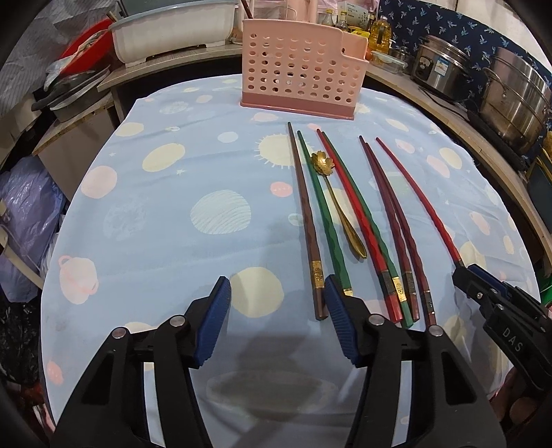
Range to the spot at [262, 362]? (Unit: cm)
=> 10.3
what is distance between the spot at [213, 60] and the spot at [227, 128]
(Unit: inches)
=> 16.2
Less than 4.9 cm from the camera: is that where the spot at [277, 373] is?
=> Nope
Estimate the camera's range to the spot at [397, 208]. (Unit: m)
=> 0.182
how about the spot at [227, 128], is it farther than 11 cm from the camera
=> Yep
